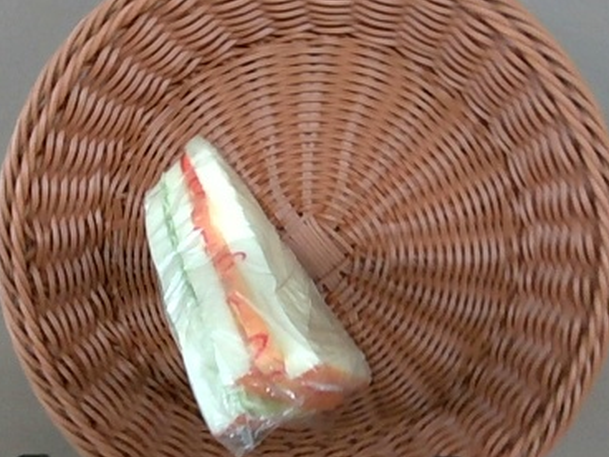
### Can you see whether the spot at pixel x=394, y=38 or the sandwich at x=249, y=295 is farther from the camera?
Probably the spot at pixel x=394, y=38.

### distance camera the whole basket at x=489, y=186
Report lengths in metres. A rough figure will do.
Roughly 0.33m from the viewpoint.

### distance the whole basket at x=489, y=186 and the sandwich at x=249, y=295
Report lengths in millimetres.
Straight line: 148mm.

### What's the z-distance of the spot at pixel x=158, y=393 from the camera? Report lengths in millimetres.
About 346mm.

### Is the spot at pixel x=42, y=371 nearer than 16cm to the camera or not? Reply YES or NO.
NO.

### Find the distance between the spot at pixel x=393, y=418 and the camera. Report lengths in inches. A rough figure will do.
14in or so.

